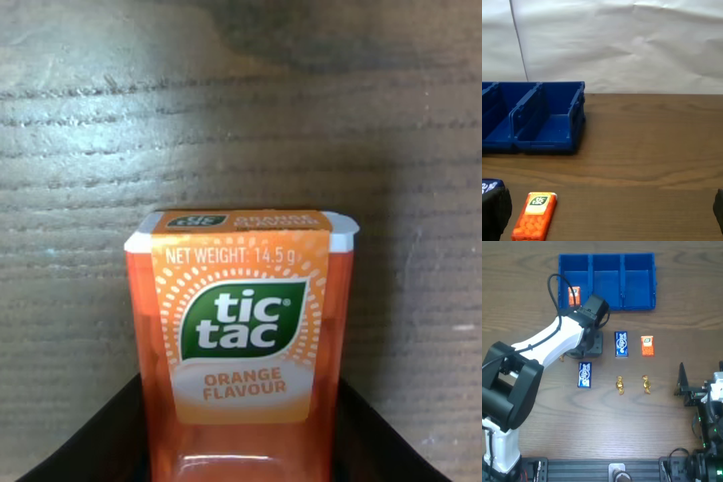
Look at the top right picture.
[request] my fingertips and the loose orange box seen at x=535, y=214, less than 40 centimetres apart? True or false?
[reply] True
